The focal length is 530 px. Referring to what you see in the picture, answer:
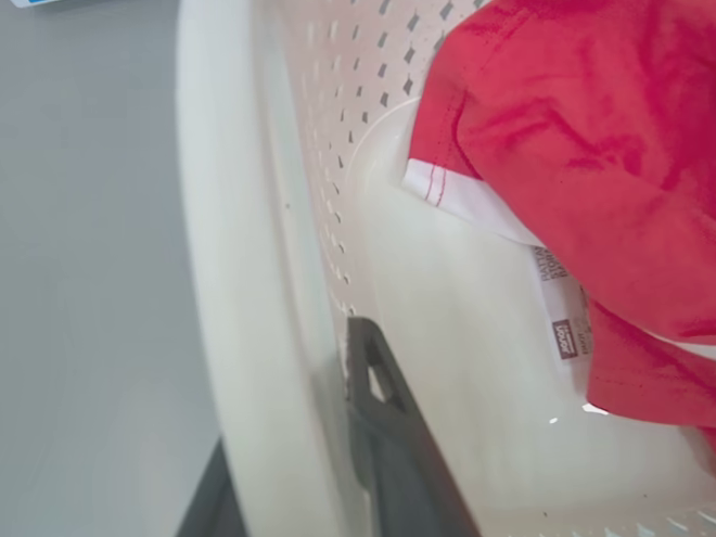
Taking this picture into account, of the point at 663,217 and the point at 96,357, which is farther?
the point at 96,357

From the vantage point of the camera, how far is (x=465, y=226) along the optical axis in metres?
0.219

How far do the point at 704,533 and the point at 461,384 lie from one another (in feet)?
0.316

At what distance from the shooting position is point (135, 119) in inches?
9.15

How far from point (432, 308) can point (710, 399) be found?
0.328 ft

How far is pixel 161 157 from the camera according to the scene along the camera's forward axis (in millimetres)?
231

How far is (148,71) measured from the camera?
0.775ft

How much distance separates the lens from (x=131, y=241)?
0.225 m

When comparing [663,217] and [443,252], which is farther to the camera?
[443,252]

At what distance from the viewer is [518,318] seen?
0.695ft

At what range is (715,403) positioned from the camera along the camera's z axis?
18.2cm

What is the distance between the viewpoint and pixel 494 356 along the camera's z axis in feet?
0.693

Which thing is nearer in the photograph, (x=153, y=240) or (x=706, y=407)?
(x=706, y=407)

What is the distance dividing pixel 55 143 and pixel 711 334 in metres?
0.262

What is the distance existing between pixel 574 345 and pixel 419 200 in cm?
8.3

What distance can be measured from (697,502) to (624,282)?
0.292 feet

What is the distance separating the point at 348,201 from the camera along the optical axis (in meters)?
0.207

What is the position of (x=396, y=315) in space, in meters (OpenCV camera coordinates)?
(0.015, 0.019, 0.213)

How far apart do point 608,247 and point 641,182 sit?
0.087 feet

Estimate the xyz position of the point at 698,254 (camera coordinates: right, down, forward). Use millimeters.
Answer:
(111, -4, 178)

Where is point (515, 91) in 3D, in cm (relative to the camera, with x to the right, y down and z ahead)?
(5.9, -6.6, 20.6)
